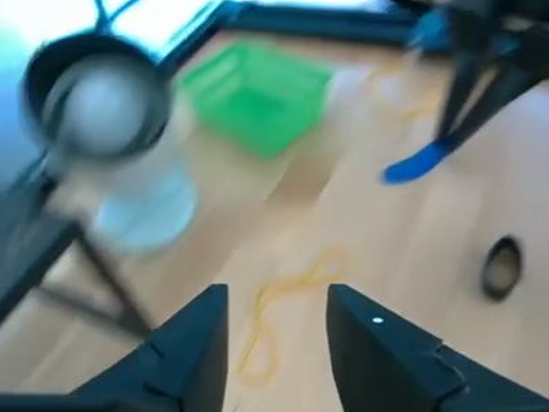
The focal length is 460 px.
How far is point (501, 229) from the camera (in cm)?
39.0
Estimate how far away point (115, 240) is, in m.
0.446
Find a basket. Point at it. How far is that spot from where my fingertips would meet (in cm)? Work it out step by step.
Where the fingertips would meet: at (276, 306), depth ≈ 11.0 cm
Basket: at (256, 89), depth ≈ 58.3 cm
Forward = object depth − fingertip depth = 58.3 − 11.0 = 47.3 cm
Right of the fingertips ≈ 1.8 cm
Down from the fingertips ≈ -19.3 cm
Distance = √(forward² + right² + down²) = √(47.3² + 1.8² + (-19.3)²) = 51.1 cm
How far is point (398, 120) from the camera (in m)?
0.507
